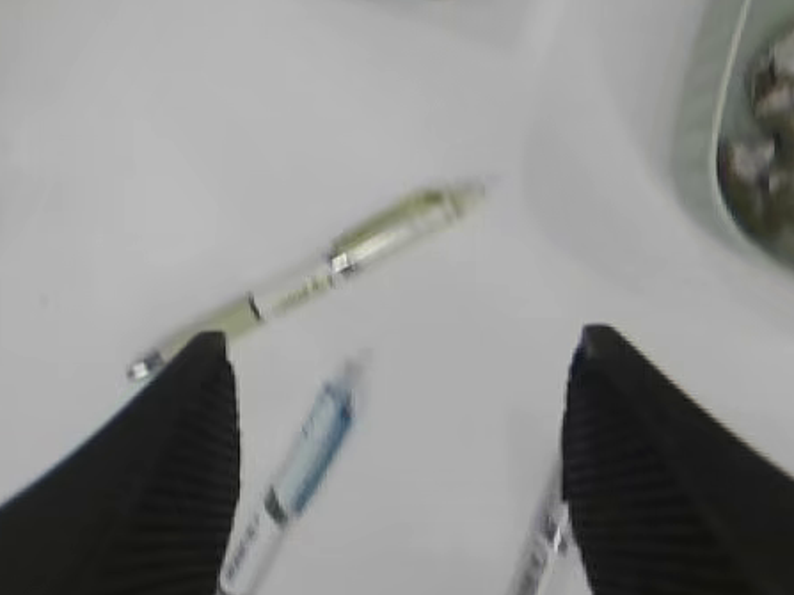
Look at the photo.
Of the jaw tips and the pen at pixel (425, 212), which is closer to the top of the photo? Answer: the pen at pixel (425, 212)
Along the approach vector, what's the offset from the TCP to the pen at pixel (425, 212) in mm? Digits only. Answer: 185
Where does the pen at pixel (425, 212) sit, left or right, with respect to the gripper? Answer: right
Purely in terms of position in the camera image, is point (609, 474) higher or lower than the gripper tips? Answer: lower
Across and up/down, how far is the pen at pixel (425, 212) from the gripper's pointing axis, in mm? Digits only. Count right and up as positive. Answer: [14, -73]
